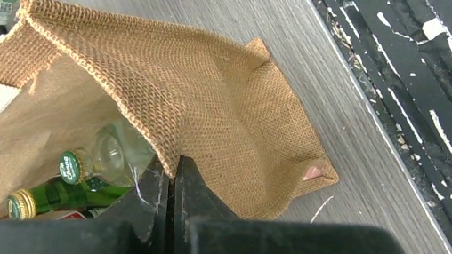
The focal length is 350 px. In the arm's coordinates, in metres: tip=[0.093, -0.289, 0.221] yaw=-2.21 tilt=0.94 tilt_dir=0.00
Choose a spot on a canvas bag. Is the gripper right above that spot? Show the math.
Canvas bag: at (210, 99)
Going straight down, the gripper lands at: (216, 146)
Error right in the picture: about -0.006 m
Error up in the picture: about 0.024 m
Picture right, in the arm's axes = (cos(yaw), sin(yaw)) = (cos(-2.21), sin(-2.21)) = (-0.597, -0.803)
Picture up, in the arm's axes = (-sin(yaw), cos(yaw)) = (0.803, -0.597)
Move = error right * picture right + error up * picture up = -0.006 * (-0.597, -0.803) + 0.024 * (0.803, -0.597) = (0.023, -0.010) m
New position = tip + move = (0.093, -0.289) + (0.023, -0.010) = (0.116, -0.299) m
Distance to move = sqrt(0.023^2 + (-0.010)^2) = 0.025 m
Lined up (within 0.02 m)? 0.025 >= 0.02, so no
